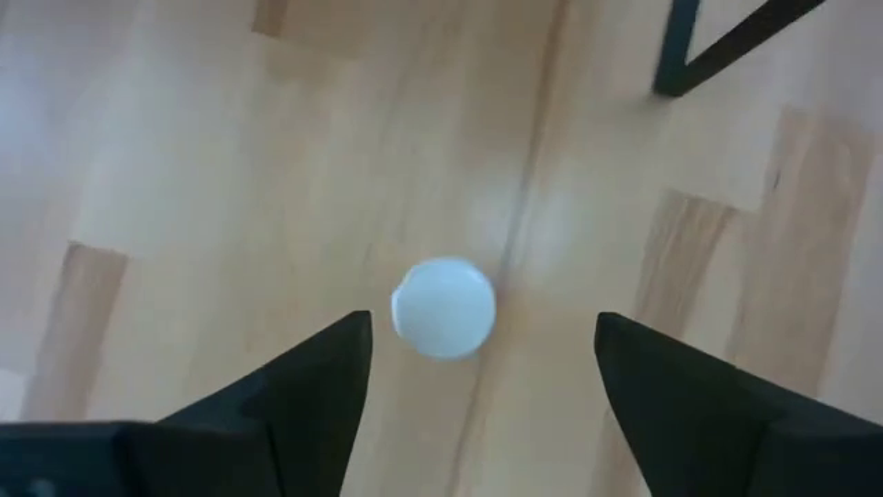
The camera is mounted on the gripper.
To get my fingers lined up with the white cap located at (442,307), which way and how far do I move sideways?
left by 0.4 in
